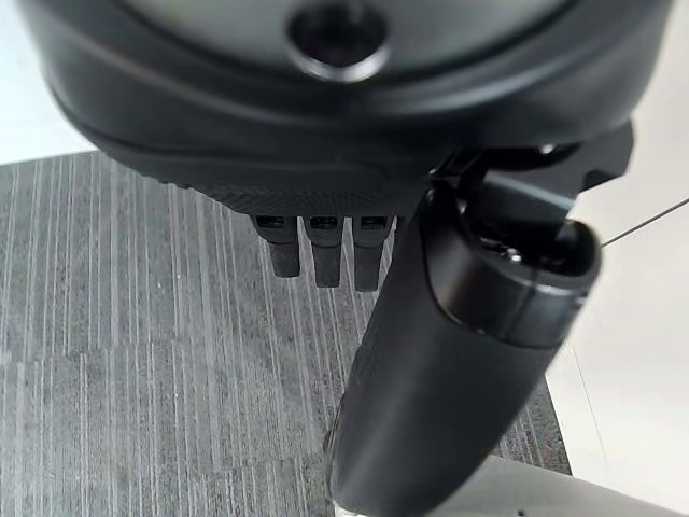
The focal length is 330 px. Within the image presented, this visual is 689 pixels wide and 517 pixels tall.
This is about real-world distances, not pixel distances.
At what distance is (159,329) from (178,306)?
4.7 centimetres

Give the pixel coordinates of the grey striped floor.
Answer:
(141, 357)

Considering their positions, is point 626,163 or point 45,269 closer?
point 626,163

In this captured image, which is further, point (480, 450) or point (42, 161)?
point (42, 161)

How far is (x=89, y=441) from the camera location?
521 millimetres

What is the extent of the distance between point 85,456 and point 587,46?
739 mm

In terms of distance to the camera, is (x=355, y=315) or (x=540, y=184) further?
(x=355, y=315)

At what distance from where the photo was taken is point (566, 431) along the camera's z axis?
0.54m

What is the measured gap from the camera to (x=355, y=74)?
5.0 cm

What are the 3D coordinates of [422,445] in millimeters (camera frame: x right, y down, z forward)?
(15, 42, 80)

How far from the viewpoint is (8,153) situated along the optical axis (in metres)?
0.64

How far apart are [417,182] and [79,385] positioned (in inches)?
27.64

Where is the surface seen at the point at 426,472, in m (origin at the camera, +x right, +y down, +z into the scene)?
(0.017, 0.051, 0.083)

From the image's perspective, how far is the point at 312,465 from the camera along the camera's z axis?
20.85 inches

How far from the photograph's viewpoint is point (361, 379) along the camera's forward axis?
0.289 feet

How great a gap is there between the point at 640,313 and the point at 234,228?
0.62m

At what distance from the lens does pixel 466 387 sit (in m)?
0.07

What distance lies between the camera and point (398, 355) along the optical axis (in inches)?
2.88
